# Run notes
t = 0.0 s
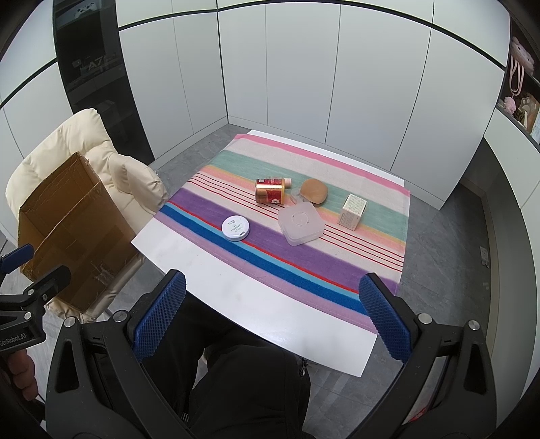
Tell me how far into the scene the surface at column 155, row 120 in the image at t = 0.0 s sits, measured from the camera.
About 109.5cm.
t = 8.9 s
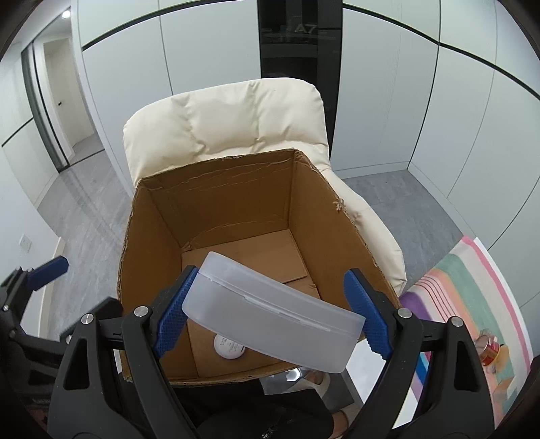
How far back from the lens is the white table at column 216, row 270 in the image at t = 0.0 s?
About 36.7cm.
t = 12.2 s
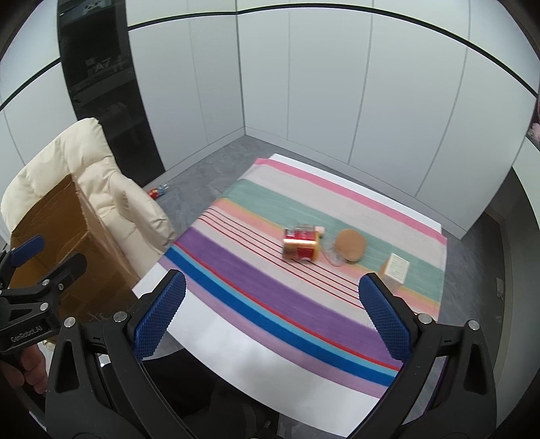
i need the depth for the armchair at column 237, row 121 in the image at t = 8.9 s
About 46.0cm.
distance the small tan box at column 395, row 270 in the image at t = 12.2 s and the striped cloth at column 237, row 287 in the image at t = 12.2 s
About 27.9cm.
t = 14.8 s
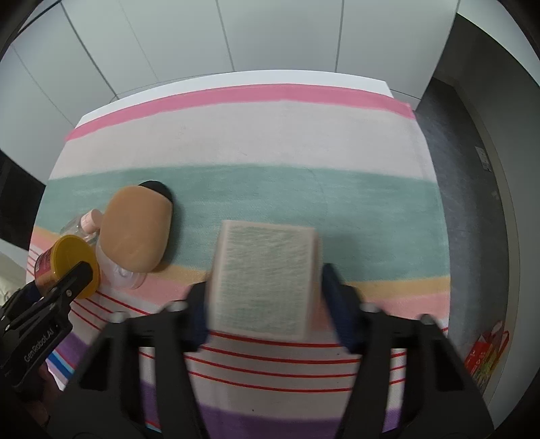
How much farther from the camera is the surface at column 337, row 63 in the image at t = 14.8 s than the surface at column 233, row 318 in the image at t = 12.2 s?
36.2cm.
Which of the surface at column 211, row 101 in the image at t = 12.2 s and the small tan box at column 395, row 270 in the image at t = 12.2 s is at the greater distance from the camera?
The surface at column 211, row 101 in the image at t = 12.2 s.
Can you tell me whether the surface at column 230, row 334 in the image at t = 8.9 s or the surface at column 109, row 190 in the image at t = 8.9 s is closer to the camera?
The surface at column 230, row 334 in the image at t = 8.9 s.
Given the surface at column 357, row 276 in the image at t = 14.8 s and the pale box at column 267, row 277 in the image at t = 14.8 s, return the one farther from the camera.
The surface at column 357, row 276 in the image at t = 14.8 s.
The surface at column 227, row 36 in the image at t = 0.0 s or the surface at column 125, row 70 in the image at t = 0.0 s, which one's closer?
The surface at column 125, row 70 in the image at t = 0.0 s.
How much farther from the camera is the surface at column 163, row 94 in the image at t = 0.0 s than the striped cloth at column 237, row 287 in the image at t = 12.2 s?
68.5cm.
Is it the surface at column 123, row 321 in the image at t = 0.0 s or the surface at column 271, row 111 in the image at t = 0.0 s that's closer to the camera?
The surface at column 123, row 321 in the image at t = 0.0 s.
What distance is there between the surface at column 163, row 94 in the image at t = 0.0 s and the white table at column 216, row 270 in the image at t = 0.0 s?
About 123.0cm.
